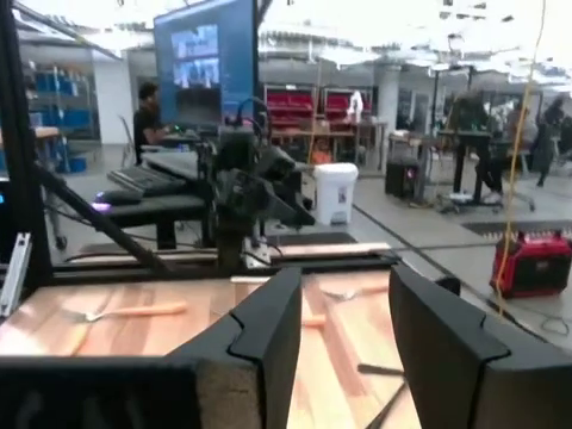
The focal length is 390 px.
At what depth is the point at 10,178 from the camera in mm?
702

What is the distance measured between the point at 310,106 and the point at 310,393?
5353mm

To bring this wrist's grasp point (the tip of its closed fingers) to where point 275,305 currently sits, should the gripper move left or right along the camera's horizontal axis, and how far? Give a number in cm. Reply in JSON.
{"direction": "left", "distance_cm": 1.9}

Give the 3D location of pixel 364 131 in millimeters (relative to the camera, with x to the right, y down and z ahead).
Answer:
(1171, -1230, 5678)

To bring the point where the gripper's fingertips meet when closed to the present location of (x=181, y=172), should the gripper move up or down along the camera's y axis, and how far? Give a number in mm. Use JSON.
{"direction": "up", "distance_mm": 157}

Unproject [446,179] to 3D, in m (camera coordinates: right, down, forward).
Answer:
(2.263, -0.495, 5.290)

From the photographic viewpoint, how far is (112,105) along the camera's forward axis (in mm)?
5289

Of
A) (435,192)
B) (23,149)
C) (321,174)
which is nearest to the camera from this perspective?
(23,149)

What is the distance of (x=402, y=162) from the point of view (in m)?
5.01

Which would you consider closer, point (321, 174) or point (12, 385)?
point (12, 385)

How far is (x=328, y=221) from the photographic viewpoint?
3.98 metres

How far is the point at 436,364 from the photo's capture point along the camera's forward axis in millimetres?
73

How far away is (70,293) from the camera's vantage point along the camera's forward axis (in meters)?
0.73

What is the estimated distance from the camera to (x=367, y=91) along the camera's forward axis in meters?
5.53

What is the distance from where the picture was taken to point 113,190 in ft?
3.82

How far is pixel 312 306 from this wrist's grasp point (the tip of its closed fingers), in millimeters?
604

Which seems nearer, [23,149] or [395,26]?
[23,149]

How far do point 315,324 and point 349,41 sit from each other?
17.661 ft

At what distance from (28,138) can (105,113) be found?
5152 mm

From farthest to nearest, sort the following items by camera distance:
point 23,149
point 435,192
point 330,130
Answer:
point 330,130 > point 435,192 > point 23,149

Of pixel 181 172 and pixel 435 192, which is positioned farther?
pixel 435 192

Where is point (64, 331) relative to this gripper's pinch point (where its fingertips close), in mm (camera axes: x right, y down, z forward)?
(-357, 162, 503)

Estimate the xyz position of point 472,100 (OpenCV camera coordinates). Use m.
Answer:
(2.255, -1.374, 4.505)

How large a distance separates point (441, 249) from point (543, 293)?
36.52 inches

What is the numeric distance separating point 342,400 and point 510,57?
6117mm

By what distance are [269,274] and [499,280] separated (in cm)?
218.5

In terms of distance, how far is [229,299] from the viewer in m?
0.71
